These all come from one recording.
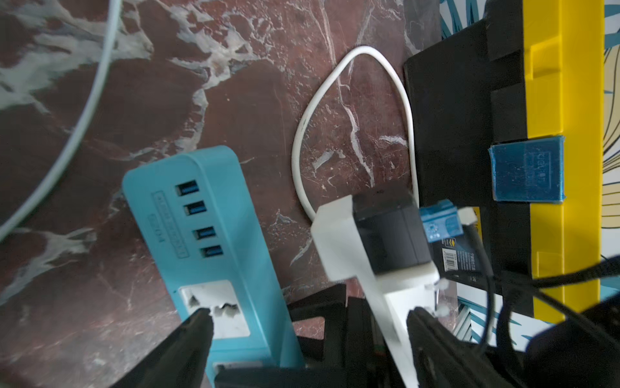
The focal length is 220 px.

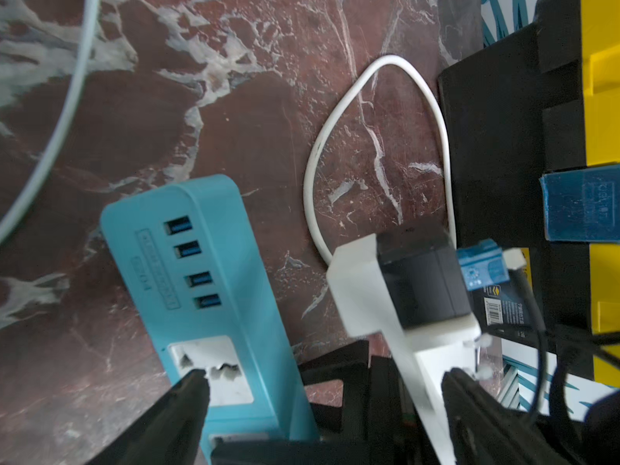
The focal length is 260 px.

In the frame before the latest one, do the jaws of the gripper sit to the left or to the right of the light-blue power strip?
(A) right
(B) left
(A)
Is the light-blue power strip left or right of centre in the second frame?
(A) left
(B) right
(A)
